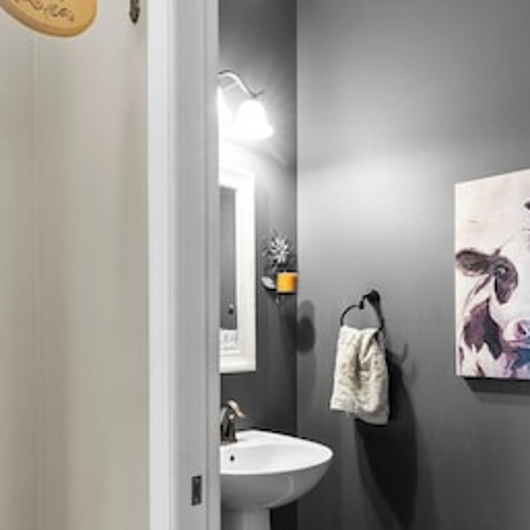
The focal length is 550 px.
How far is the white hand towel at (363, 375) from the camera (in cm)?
205.5
